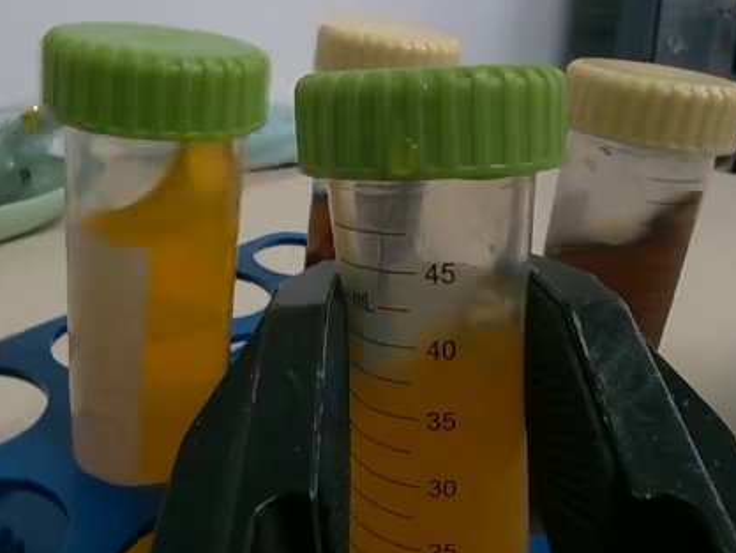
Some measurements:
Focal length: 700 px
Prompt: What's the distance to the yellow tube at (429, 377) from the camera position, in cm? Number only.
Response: 8.7

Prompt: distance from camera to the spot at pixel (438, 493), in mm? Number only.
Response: 92

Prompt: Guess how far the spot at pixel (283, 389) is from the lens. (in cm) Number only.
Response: 7.0

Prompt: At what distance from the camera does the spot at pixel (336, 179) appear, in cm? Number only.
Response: 8.5

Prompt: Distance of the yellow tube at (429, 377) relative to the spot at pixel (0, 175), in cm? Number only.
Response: 44.3

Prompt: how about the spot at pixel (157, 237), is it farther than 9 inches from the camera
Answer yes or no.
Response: no

